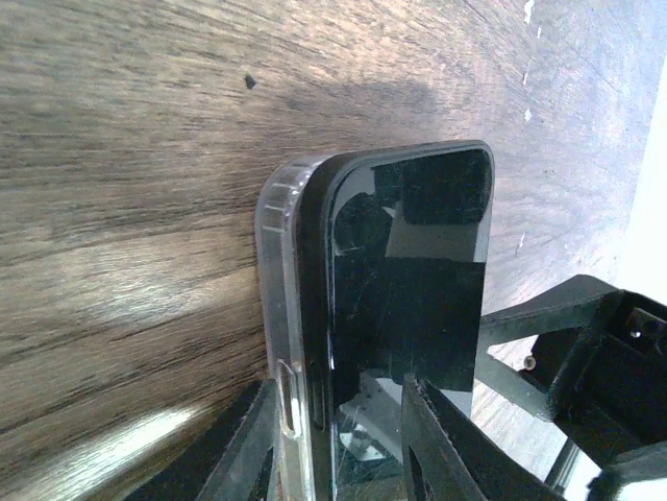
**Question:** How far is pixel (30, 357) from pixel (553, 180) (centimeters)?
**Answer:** 26.5

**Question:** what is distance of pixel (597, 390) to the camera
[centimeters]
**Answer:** 17.5

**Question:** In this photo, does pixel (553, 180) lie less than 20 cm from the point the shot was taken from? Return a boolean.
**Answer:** False

